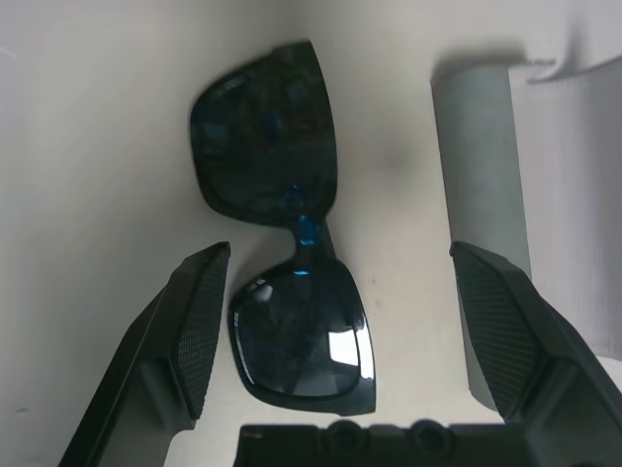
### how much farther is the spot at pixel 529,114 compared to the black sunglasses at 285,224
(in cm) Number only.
5.4

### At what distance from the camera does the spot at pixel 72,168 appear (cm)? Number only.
14.3

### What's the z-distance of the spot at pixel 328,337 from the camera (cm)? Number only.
15.7

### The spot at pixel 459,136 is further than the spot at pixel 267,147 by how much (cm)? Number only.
2.8

